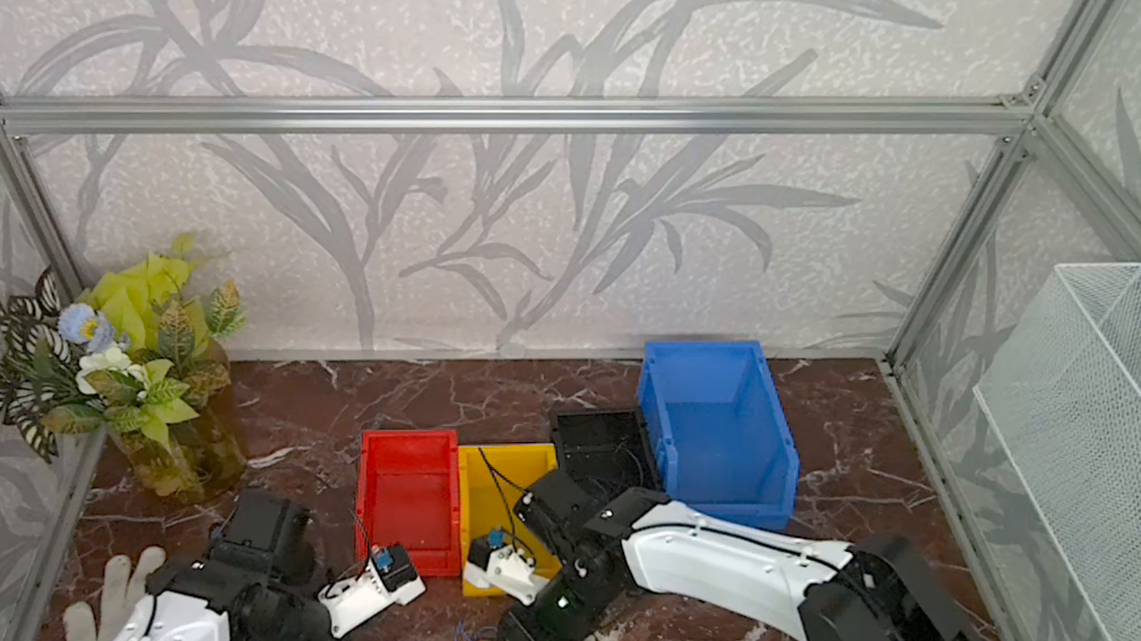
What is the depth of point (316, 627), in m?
0.728
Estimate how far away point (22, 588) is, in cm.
104.8
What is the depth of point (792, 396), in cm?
119.0
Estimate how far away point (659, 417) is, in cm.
101.7
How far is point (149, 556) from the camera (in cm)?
101.6
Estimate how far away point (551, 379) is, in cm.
120.8
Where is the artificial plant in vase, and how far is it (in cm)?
(132, 356), 91.5 cm
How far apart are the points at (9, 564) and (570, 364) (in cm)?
79.0
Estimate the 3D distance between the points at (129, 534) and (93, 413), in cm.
20.1
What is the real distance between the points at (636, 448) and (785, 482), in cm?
18.0
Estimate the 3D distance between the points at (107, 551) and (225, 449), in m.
0.188
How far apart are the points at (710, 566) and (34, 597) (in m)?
0.842
